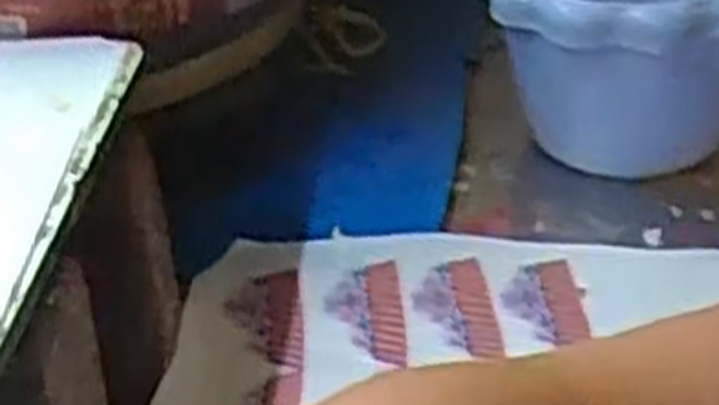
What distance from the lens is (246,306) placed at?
58.8cm

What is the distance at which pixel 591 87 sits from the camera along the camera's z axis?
2.021 ft

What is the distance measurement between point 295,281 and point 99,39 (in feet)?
0.503

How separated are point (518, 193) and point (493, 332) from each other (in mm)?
102

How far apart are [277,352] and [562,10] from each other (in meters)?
0.198

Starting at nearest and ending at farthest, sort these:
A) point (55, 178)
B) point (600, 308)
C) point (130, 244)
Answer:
1. point (55, 178)
2. point (130, 244)
3. point (600, 308)

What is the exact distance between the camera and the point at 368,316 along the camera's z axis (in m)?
0.586

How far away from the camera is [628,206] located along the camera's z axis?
643 millimetres

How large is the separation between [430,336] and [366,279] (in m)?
0.042

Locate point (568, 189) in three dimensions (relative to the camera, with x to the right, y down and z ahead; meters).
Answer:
(0.109, -0.007, 0.669)

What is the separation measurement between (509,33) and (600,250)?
0.112 metres

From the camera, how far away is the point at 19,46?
535 millimetres

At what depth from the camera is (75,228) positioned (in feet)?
1.469

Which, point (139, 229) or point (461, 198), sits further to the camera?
point (461, 198)

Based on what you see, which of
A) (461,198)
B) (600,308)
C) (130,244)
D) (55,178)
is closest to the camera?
(55,178)

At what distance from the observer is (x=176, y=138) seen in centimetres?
61.3

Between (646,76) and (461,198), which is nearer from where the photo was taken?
(646,76)

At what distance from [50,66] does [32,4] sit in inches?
1.02

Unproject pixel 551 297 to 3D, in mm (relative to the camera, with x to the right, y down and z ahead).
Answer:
(88, 44, 589)

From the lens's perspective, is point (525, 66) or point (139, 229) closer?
point (139, 229)

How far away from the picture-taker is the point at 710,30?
58.5cm

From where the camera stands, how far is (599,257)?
1.997 ft

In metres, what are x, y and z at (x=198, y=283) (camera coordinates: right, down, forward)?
(-0.076, 0.038, 0.622)
